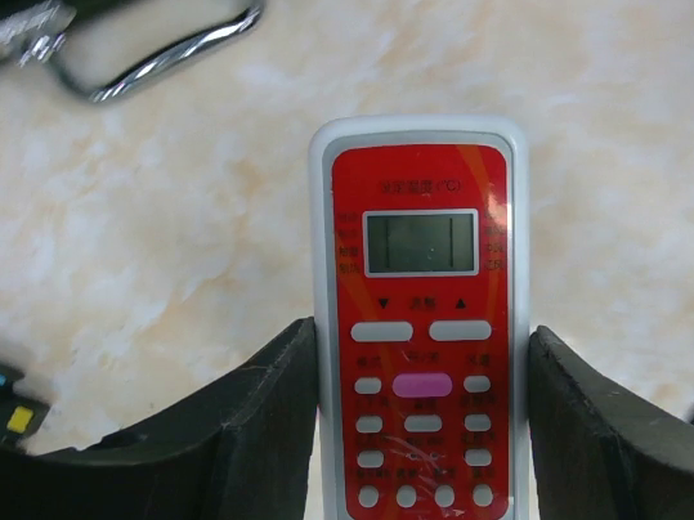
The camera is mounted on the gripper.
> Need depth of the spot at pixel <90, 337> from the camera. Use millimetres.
~273 millimetres.
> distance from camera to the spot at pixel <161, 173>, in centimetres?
~28.2 centimetres.
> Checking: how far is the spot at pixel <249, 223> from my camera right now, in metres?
~0.285 metres.
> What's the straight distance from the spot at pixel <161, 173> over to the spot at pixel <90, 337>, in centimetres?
~8.4 centimetres.
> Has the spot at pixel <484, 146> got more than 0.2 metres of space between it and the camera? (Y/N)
N.
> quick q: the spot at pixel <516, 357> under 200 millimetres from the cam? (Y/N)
Y.
